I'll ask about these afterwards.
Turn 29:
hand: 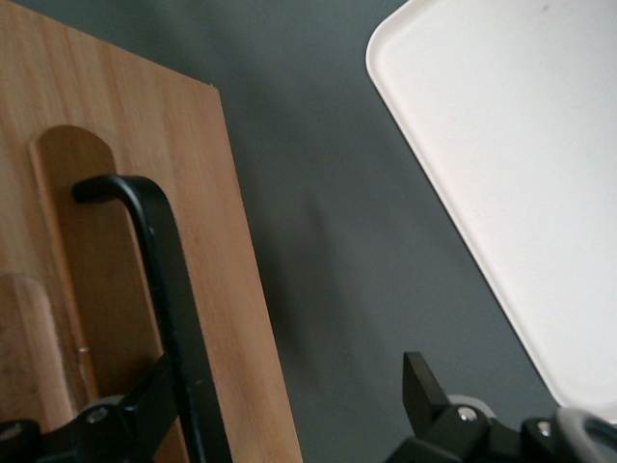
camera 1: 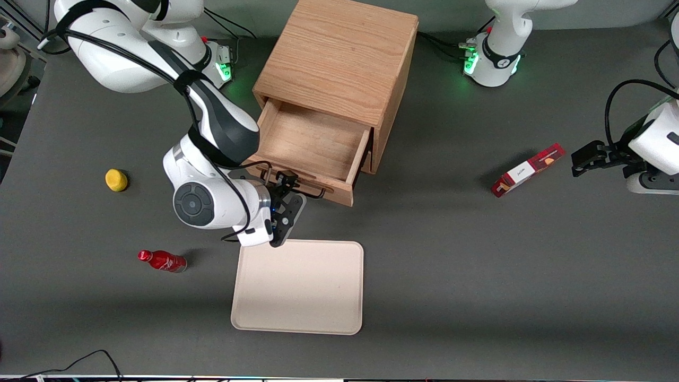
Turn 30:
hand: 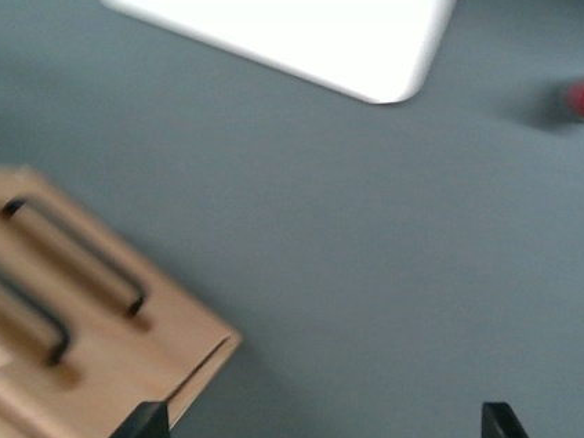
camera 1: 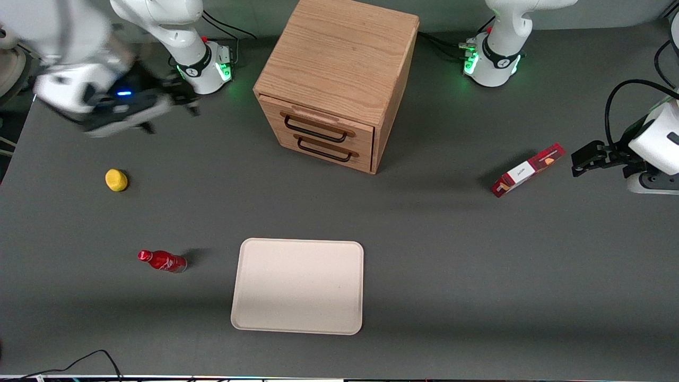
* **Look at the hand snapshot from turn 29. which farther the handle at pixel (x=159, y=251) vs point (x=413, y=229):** Point (x=413, y=229)
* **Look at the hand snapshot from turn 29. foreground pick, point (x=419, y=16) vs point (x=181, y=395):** Point (x=181, y=395)
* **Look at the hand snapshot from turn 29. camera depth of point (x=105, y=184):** 12.2 cm
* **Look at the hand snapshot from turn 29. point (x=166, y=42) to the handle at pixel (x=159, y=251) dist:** 41.5 cm
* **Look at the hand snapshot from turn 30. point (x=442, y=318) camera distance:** 63.4 cm
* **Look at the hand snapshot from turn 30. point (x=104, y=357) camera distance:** 46.9 cm
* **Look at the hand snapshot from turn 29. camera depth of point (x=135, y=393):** 11.3 cm
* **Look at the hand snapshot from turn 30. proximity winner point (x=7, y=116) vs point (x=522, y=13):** Point (x=522, y=13)
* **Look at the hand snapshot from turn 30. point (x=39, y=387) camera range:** 39.3 cm
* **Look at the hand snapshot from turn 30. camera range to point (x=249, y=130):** 64.5 cm
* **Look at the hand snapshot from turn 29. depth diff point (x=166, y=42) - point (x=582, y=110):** 14.9 cm
